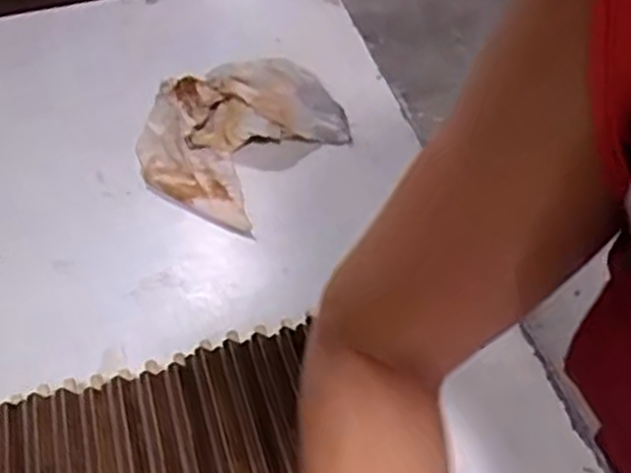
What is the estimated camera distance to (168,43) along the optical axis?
1.015m

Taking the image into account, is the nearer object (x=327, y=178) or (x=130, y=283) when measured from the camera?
(x=130, y=283)

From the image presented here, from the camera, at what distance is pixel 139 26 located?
96.8cm

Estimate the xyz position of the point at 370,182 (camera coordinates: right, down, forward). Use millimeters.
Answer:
(49, -48, 678)

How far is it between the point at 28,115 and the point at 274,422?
703 millimetres

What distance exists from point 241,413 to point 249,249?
190 mm

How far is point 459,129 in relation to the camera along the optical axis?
309 mm

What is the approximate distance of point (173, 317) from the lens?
0.612 metres

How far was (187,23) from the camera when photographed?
3.275 ft

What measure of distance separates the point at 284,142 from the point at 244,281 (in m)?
0.156

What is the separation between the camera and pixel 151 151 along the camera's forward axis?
69.5 cm

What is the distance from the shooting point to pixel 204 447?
44.9cm

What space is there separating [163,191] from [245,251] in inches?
4.14

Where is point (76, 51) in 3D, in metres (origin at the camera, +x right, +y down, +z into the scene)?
(-0.301, -0.233, 0.954)

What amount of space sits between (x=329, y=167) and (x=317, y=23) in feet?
0.767

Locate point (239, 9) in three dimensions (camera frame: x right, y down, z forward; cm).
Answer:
(-10.2, -30.2, 101.5)

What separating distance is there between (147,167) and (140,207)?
0.142 ft

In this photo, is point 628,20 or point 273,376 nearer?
point 628,20

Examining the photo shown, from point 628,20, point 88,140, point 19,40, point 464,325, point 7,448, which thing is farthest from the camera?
point 88,140

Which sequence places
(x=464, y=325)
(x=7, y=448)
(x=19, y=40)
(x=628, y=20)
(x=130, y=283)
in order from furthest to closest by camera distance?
1. (x=19, y=40)
2. (x=130, y=283)
3. (x=7, y=448)
4. (x=464, y=325)
5. (x=628, y=20)

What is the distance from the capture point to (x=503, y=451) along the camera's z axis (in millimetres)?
476

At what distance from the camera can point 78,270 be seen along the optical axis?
0.611 m

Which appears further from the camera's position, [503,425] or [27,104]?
[27,104]
